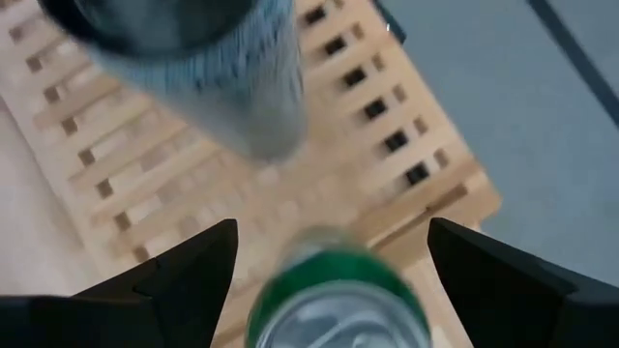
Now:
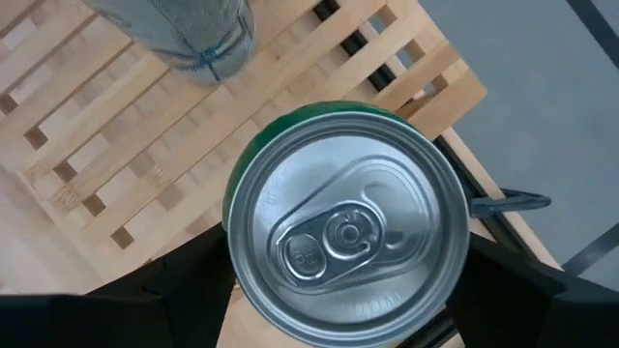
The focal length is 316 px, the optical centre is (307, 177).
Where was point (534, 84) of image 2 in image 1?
[555, 162]
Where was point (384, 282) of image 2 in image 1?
out of view
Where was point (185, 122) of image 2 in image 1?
[232, 193]
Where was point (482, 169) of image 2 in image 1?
hidden
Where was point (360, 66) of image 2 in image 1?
[391, 166]
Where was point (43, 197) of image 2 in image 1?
[98, 241]
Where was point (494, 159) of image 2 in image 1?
[509, 230]
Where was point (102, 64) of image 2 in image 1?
[171, 135]
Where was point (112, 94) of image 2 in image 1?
[175, 161]
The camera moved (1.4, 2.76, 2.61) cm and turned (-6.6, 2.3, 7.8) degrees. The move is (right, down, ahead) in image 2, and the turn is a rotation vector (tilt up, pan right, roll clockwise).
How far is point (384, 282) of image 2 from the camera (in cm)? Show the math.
In image 1: out of view, so can't triangulate
Depth by eye ≈ 8.3 cm
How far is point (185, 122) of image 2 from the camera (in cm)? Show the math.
In image 1: (232, 193)
Lens distortion: small
Without the rotation = (232, 193) rotated by (6.6, -2.3, -7.8) degrees = (219, 168)
Shift in y = 168 - 122 = 46 px
Pixels from centre = 168 - 177 = -9 px
Depth = (focal length × move down - pixels from centre × move ahead) / shift = (316 × 2.76 - (-9) × 2.61) / 46 = (872.16 - (-23.49)) / 46 = 895.65 / 46 = 19.5 cm
